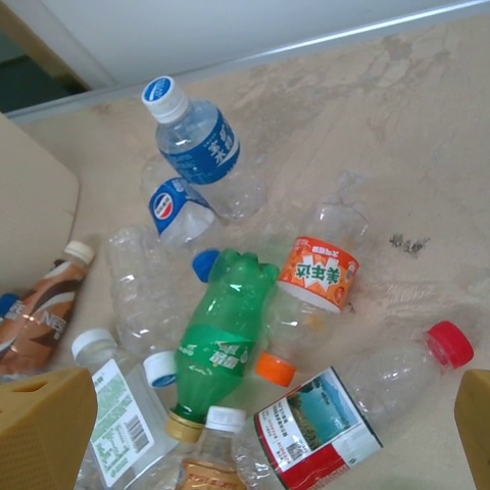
**If the camera had to face away from the red-capped bottle at pixel 356,403, which way would it rotate, right or left?**
left

**Of the two ends of the x-interval covering the orange-labelled bottle at pixel 317,274 and the green bottle at pixel 222,338, which, right or left, is set by the orange-labelled bottle at pixel 317,274?**
right

**If the arm must stay on the far side of the red-capped bottle at pixel 356,403 from the green bottle at pixel 222,338, which side of the red-capped bottle at pixel 356,403 should it be on, right or left?**
right

**If a level laser beam moves downward across the image from its top, which of the orange-labelled bottle at pixel 317,274 or the red-capped bottle at pixel 356,403 does it cross first?**
the orange-labelled bottle

